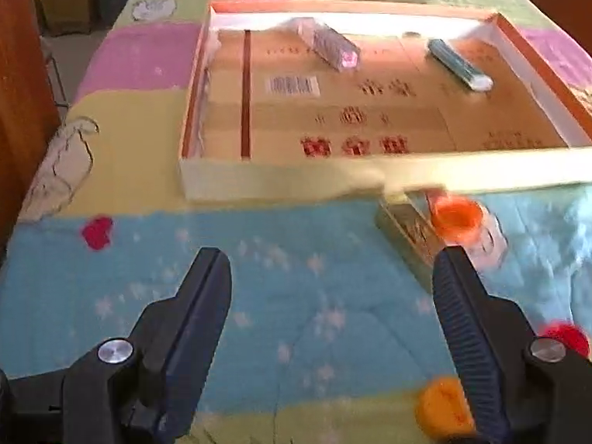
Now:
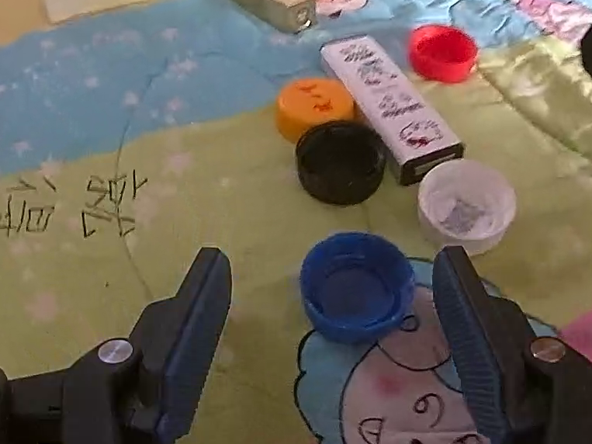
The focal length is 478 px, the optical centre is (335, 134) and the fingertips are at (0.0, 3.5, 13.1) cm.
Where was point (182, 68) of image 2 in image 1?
[331, 322]
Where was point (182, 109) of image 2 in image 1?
[333, 379]
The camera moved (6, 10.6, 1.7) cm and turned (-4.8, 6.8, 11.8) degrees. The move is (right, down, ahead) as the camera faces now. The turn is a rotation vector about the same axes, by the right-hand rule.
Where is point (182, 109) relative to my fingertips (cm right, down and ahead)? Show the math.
Same point in image 1: (333, 379)
Lens distortion: too large to triangulate
Depth ≈ 18.9 cm
Right of the camera ≈ -6.3 cm
Down from the camera ≈ -1.0 cm
From the fingertips = (right, down, depth) - fingertips = (-6.3, -1.0, 18.9) - (0.0, 3.5, 13.1) = (-6.3, -4.5, 5.8) cm
Between the fingers? no
